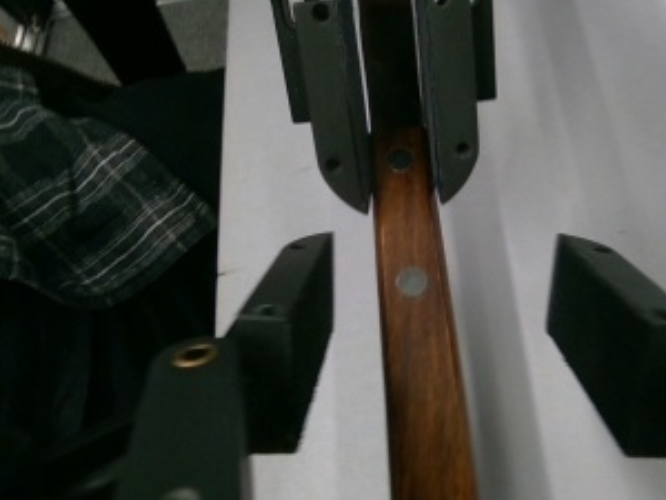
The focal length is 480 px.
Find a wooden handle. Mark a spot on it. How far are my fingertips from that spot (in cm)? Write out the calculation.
Where the fingertips would meet: pixel (433, 261), depth ≈ 11.2 cm
Wooden handle: pixel (429, 432), depth ≈ 8.3 cm
Forward = object depth - fingertip depth = 8.3 - 11.2 = -2.9 cm
Right of the fingertips ≈ -0.3 cm
Down from the fingertips ≈ 2.8 cm
Straight-line distance = sqrt(forward^2 + right^2 + down^2) = sqrt((-2.9)^2 + (-0.3)^2 + 2.8^2) = 4.0 cm
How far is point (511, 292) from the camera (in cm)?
14.8
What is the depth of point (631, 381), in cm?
6.1
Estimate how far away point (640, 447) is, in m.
0.06
